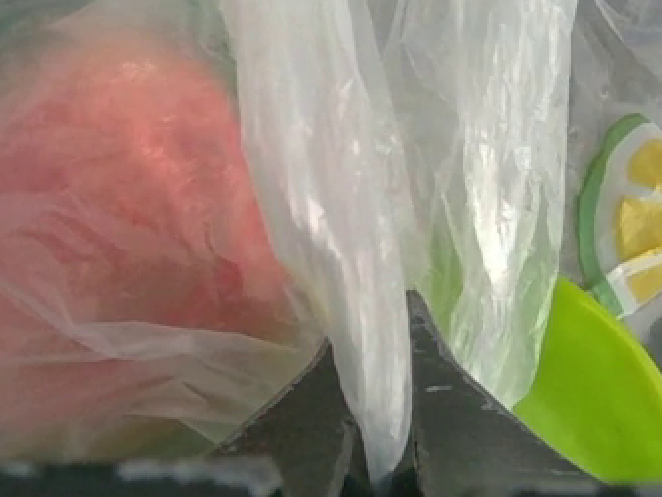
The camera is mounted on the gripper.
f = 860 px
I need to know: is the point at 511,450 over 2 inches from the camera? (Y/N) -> Y
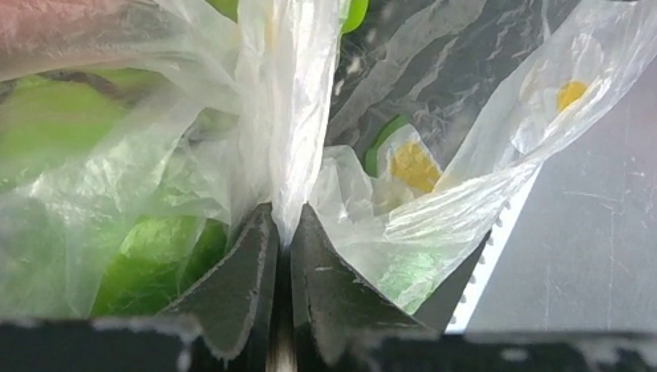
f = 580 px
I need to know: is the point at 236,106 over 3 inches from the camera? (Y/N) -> Y
